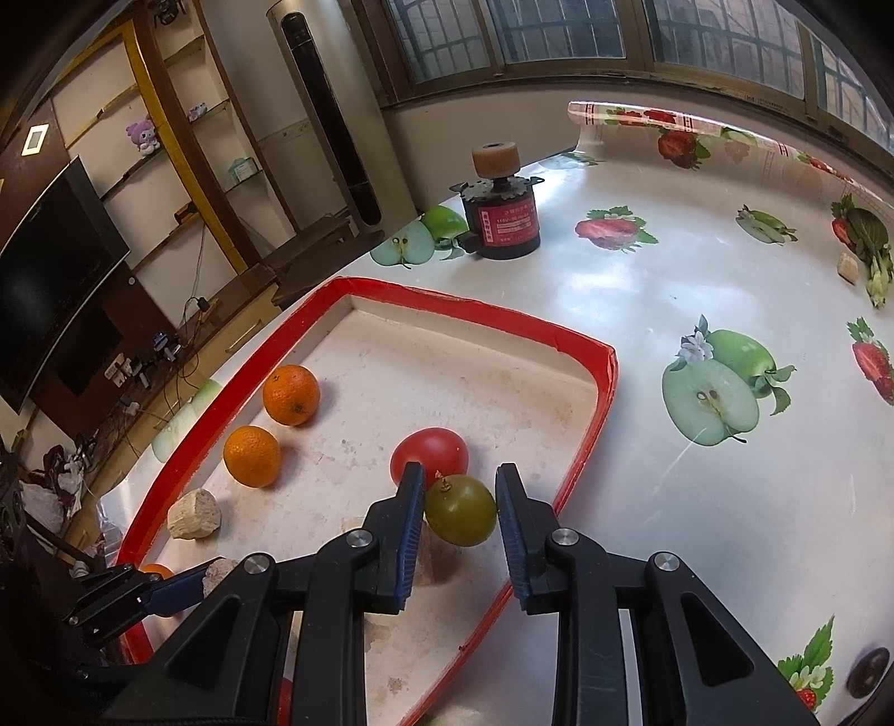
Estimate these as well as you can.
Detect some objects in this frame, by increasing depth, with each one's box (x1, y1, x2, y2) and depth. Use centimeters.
- beige stone-like chunk: [202, 558, 239, 598]; 12.0 cm
- red tomato: [390, 427, 469, 489]; 13.4 cm
- beige stone-like chunk: [167, 489, 221, 539]; 14.1 cm
- orange fruit: [223, 426, 281, 488]; 15.4 cm
- orange fruit: [263, 365, 320, 426]; 17.6 cm
- white and red tray: [118, 278, 617, 726]; 20.7 cm

